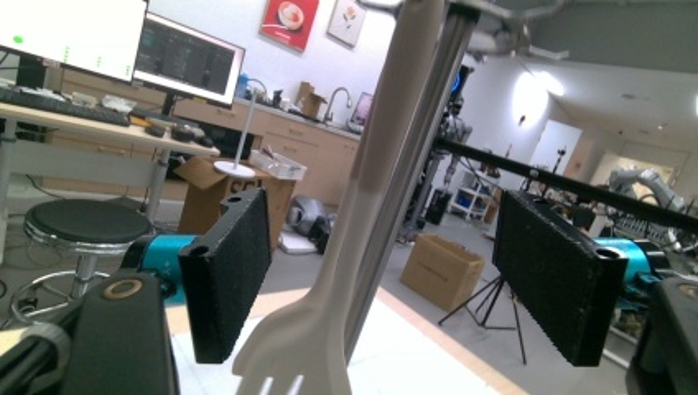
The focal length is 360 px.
Of the spot at pixel (x=386, y=287) and the spot at pixel (x=392, y=354), the more distant from the viewpoint is the spot at pixel (x=386, y=287).
As far as I can tell, the spot at pixel (x=506, y=259) is 0.1 m from the camera.
Ranking the spot at pixel (x=402, y=165) and the spot at pixel (x=333, y=86) by depth, the farther comes out as the spot at pixel (x=333, y=86).
